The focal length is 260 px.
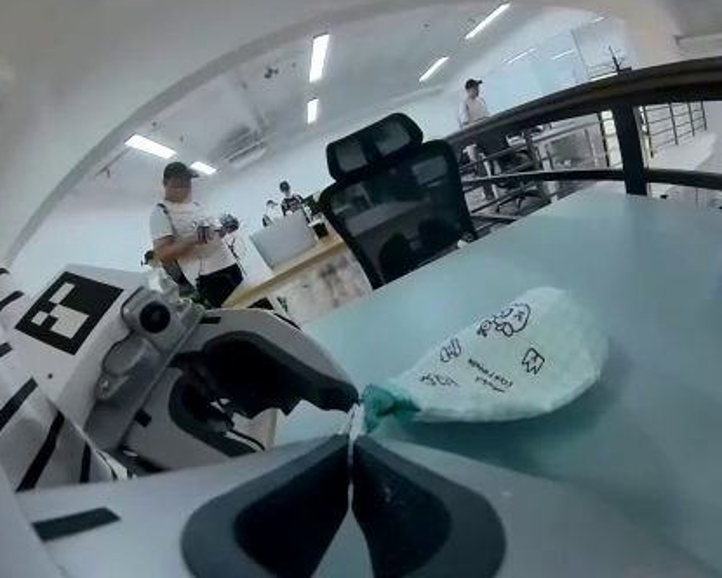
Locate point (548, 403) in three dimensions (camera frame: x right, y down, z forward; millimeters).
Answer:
(135, 79, 157)

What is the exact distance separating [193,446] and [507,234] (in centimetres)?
60.7

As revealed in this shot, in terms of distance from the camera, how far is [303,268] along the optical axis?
133.4 centimetres

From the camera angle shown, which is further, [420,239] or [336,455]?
[420,239]

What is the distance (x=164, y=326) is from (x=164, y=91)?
2300 millimetres

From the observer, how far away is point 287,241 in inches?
60.97

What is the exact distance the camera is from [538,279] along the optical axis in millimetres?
341

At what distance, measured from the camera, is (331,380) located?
5.17 inches

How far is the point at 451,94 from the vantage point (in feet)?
15.988

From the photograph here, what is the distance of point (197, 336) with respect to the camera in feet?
0.471

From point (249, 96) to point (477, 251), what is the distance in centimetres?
511.1

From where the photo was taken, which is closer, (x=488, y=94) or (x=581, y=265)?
(x=581, y=265)

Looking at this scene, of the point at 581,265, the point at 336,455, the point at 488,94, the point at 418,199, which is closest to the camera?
the point at 336,455

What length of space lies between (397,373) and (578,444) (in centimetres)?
19.7

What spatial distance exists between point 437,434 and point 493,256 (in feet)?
1.186

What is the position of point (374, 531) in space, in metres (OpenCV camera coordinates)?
(0.006, 0.086, 0.072)

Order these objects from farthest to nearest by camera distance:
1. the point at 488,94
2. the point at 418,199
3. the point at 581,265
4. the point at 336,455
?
the point at 488,94 > the point at 418,199 > the point at 581,265 > the point at 336,455

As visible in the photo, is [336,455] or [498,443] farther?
[498,443]

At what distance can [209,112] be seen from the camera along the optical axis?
12.159ft

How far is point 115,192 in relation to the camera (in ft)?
12.045

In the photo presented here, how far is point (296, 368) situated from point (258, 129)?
6.094m

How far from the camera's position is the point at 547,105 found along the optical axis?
22.18 inches

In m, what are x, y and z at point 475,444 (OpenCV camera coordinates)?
(0.093, 0.122, 0.182)
